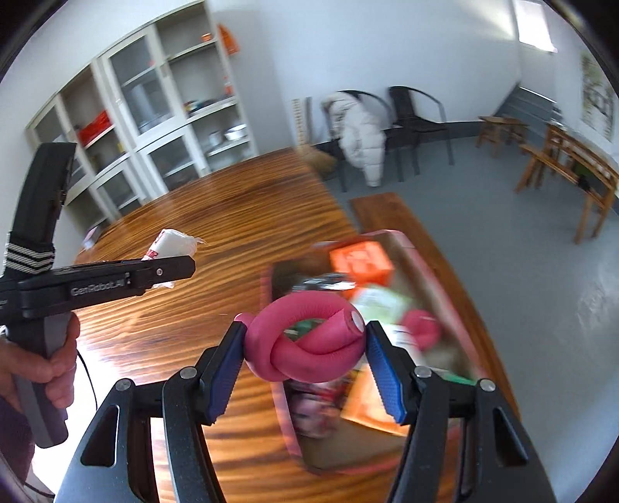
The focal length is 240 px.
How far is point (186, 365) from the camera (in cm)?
28.2
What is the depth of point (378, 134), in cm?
150.6
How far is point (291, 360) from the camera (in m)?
0.102
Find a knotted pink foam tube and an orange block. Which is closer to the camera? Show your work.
Knotted pink foam tube: pixel (325, 353), depth ≈ 10.5 cm
Orange block: pixel (366, 262), depth ≈ 27.5 cm
Depths: 10.5 < 27.5
Closer to the camera: knotted pink foam tube
